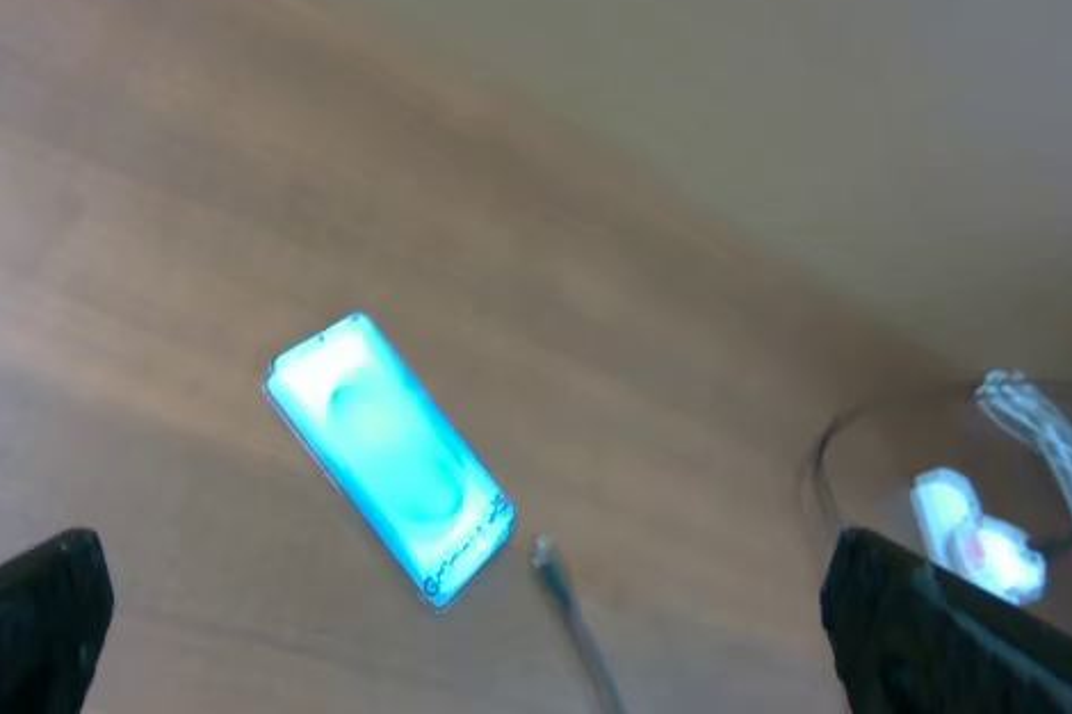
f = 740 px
the phone depth estimate: 38.0 cm
real length of the phone: 14.5 cm
